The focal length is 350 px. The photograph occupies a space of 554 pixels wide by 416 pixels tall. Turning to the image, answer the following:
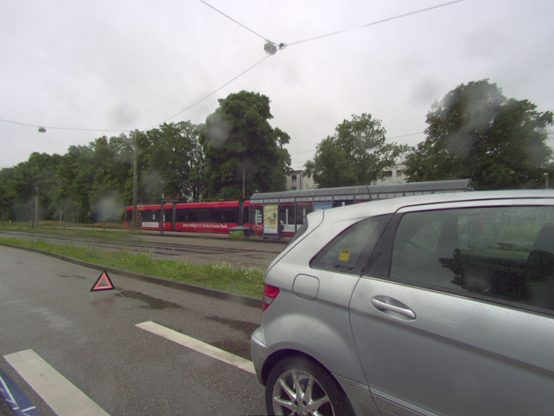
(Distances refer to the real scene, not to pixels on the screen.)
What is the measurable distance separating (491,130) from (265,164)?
27.5 m

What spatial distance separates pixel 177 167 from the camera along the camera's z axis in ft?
172

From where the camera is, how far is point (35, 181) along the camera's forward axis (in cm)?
4335

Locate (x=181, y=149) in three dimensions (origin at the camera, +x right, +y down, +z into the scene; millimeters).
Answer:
(-14798, -8728, 53499)

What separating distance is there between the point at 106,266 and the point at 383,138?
57991 millimetres

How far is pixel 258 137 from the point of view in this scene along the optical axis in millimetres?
46309

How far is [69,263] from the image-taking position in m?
11.0

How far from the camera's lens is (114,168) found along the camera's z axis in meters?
66.6

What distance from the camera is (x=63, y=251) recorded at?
13.5 m

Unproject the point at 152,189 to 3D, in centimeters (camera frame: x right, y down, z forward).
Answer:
(-1985, -278, 5474)

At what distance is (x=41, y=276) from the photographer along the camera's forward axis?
338 inches

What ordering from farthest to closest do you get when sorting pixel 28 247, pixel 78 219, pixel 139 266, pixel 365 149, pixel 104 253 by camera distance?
pixel 78 219
pixel 365 149
pixel 28 247
pixel 104 253
pixel 139 266

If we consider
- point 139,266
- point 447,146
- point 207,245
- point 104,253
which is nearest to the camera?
point 139,266

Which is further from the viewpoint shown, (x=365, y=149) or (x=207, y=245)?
(x=365, y=149)

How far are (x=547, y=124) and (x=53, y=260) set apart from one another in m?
61.2

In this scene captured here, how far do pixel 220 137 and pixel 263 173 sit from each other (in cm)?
799

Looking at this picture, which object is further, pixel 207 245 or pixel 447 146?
pixel 447 146

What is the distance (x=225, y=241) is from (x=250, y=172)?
2491 centimetres

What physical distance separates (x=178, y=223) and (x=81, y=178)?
143 ft

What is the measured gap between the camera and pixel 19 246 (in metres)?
16.6

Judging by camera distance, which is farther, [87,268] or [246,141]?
[246,141]

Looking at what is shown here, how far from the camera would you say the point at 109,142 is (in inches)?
2939

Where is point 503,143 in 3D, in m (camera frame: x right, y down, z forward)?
(25.86, -7.21, 39.73)
